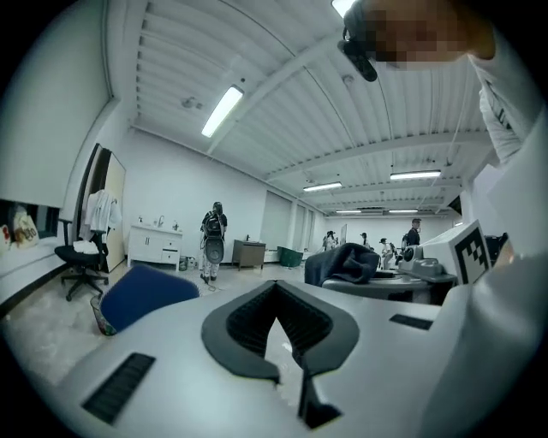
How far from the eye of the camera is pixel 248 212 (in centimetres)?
394.9

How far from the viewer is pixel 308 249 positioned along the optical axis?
5249 mm

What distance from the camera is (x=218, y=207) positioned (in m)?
2.38

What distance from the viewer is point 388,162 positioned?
7.495 ft

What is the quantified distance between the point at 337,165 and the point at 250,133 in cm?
222.6

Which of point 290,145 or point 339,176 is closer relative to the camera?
point 290,145

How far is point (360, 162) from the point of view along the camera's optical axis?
261.1 centimetres

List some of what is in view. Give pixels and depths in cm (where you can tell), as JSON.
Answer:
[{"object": "chair", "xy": [141, 292]}, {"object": "person", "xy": [223, 221], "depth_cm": 243.8}]

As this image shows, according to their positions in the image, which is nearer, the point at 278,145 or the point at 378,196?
the point at 278,145

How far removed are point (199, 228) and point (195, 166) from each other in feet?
5.15

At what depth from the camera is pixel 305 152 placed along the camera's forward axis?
272.7 centimetres

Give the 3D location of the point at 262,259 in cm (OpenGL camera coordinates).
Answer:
(-35.7, -120.4, -363.1)

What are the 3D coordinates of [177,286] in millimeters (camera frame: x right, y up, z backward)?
(-321, -226, -340)

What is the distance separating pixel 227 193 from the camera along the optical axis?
3.45m

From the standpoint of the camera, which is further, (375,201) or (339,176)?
(375,201)

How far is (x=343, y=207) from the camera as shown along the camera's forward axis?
513.8 cm

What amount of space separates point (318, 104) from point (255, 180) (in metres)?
2.96

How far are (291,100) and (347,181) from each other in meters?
3.02
